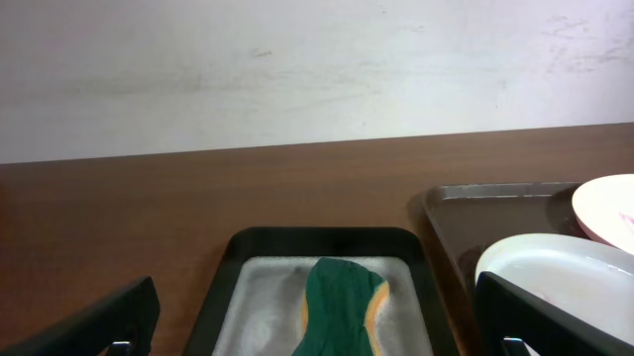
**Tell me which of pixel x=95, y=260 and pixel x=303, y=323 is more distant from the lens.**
Pixel x=95, y=260

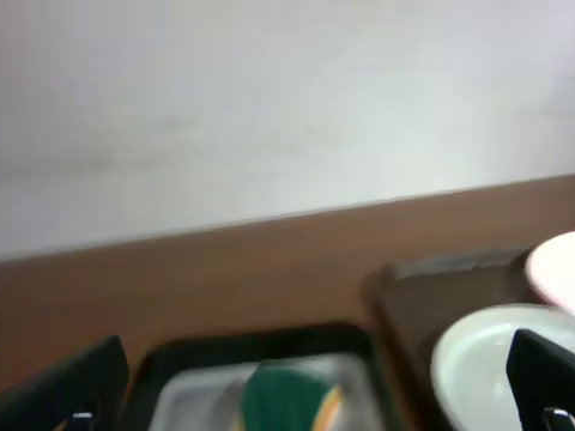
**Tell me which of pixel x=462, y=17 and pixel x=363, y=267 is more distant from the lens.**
Pixel x=462, y=17

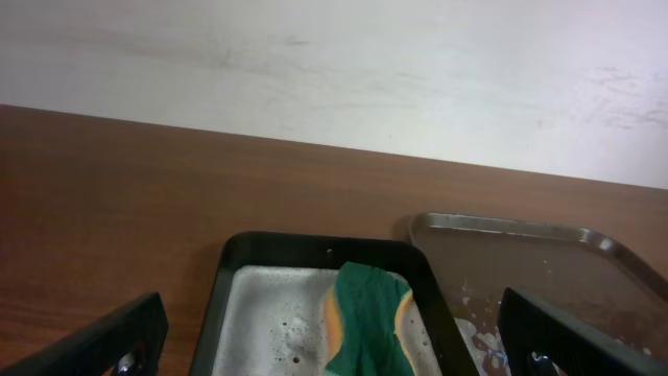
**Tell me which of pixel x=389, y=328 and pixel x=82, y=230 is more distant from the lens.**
Pixel x=82, y=230

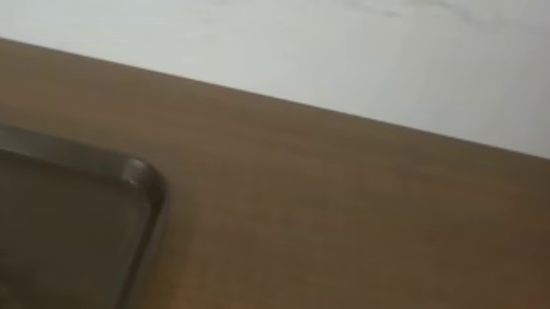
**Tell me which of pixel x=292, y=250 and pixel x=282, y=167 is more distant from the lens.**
Pixel x=282, y=167

